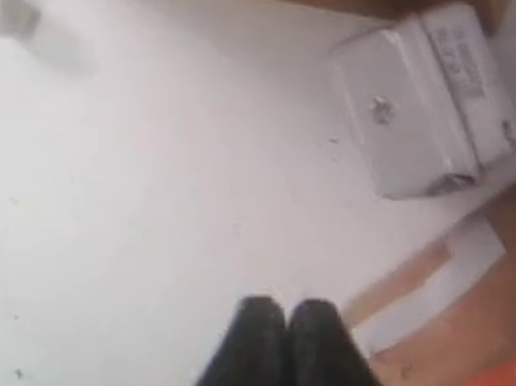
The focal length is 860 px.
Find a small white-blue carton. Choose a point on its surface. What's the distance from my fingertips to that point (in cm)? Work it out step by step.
Where the fingertips would meet: pixel (279, 363), depth ≈ 12.0 cm
Small white-blue carton: pixel (425, 103), depth ≈ 23.7 cm
Ahead = object depth − fingertip depth = 23.7 − 12.0 = 11.7 cm
Right of the fingertips ≈ 4.0 cm
Down from the fingertips ≈ -4.1 cm
Straight-line distance = √(ahead² + right² + down²) = √(11.7² + 4.0² + (-4.1)²) = 13.0 cm
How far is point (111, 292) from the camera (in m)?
0.369
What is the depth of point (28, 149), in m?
0.379
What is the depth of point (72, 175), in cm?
37.4
